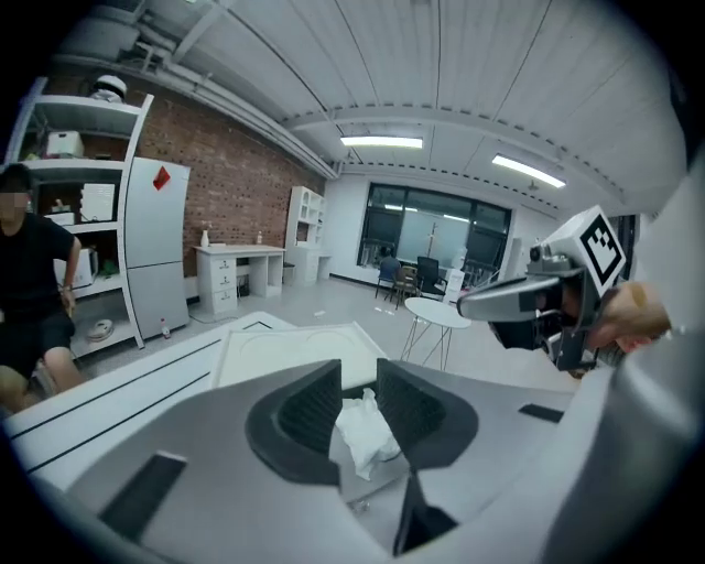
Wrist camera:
Between the point at <324, 320> and the point at <246, 364>, the one lying at greater depth is the point at <324, 320>.
The depth of the point at <438, 342> is 2.0 meters.
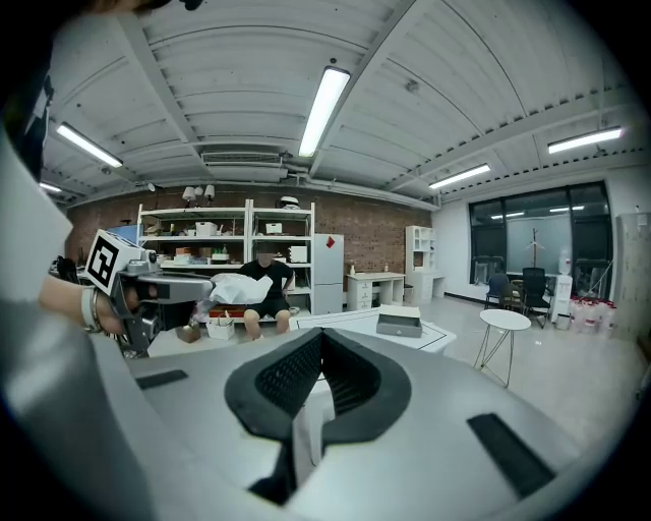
Between the point at <328, 134> and the point at <339, 307>, the one lying at greater depth is the point at <339, 307>.
The depth of the point at <453, 329> is 2.0 meters.
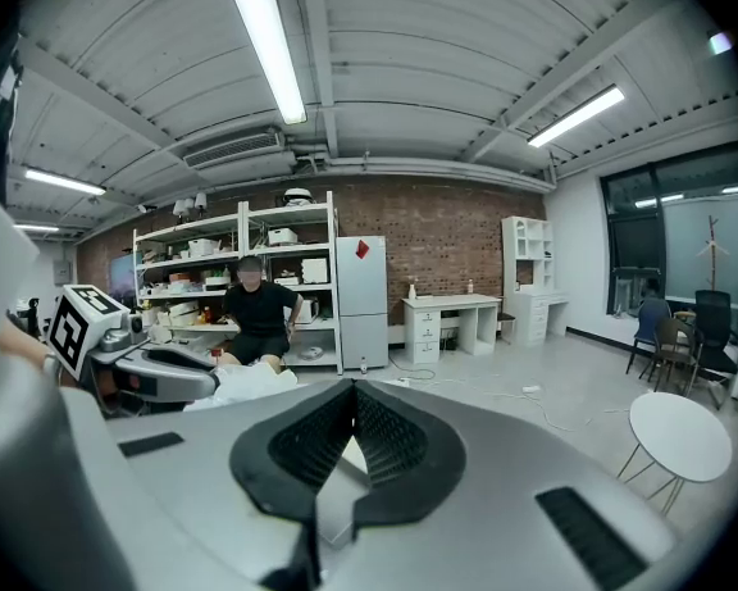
Between the point at <477, 369> and the point at <441, 323>, the one lying at greater depth is the point at <441, 323>.
The depth of the point at <291, 183> is 2.4 meters.
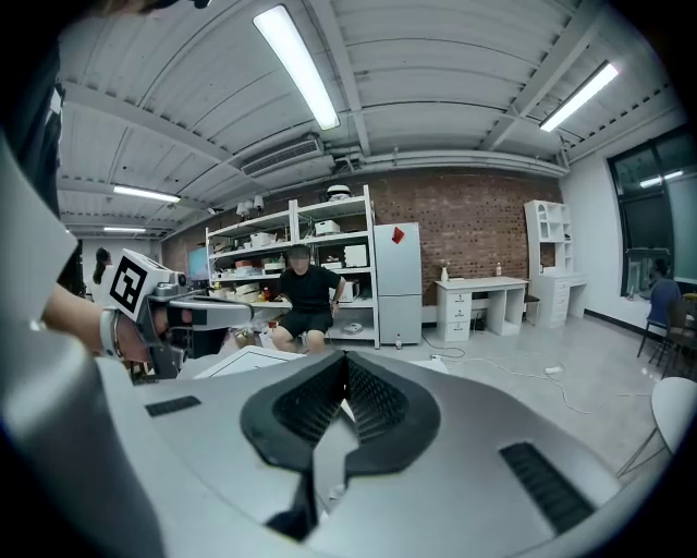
Between the point at <281, 233> and the point at <387, 299>, the one lying at greater depth is the point at <281, 233>.
The depth of the point at <393, 211> is 2.4 meters.
